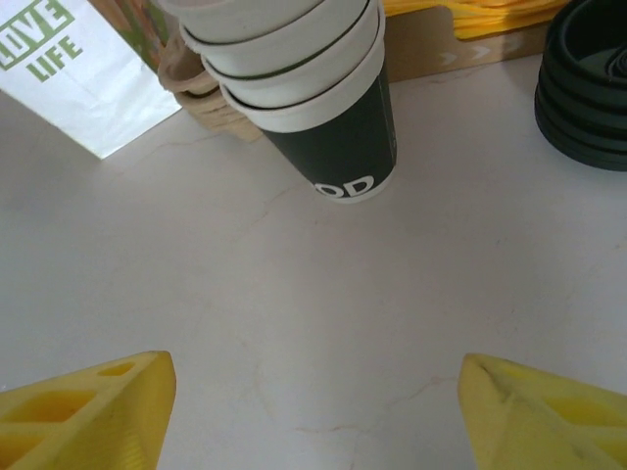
Is the black lids at (588, 88) farther from the camera than the surface at (323, 399), or is it the other way around? the surface at (323, 399)
what is distance between the surface at (615, 242) and the surface at (43, 298)
Report lengths in centimetres. Roughly is fine. 43 cm
how much further back is the surface at (43, 298) compared to the surface at (281, 445)
Report lengths in centimetres. Roughly is fine. 13 cm
Looking at this photo, what's the depth of the surface at (292, 117) in centimetres? Roughly is fine. 18 cm
Which is the more faraway one, the surface at (615, 242) or the surface at (111, 115)? the surface at (111, 115)
Depth reading at the surface at (602, 156) in centimetres? Roughly is fine. 20 cm
What's the 3D distance the black lids at (588, 88) to the surface at (111, 115) in centimetres? Roughly is fine. 37 cm
